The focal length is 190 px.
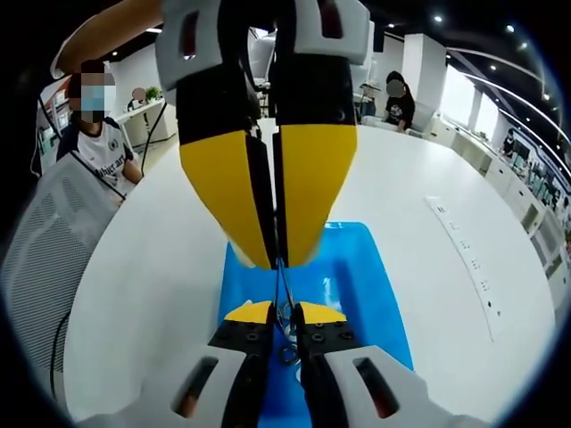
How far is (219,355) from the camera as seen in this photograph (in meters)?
0.052

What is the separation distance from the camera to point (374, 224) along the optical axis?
0.786 feet

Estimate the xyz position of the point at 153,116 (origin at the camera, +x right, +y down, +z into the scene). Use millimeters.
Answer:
(-2337, -1762, 2300)

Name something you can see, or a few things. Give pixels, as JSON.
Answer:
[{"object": "tweezers", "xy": [287, 287]}]

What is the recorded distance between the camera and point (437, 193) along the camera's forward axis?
0.310 meters

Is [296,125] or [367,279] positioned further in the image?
[367,279]

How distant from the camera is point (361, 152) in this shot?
415 millimetres

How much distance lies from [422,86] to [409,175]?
398.8cm

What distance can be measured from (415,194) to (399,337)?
0.294 meters

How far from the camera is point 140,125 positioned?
2.421 metres

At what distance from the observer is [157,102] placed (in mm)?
2127

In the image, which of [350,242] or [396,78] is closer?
[350,242]

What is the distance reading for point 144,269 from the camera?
17.0cm

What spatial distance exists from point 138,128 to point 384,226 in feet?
13.284

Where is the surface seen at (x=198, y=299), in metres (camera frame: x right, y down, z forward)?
(-0.086, 0.079, 0.156)

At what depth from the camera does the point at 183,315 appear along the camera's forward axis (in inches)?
5.57

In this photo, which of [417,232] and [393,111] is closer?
[417,232]

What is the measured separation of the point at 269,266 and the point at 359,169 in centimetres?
33.7
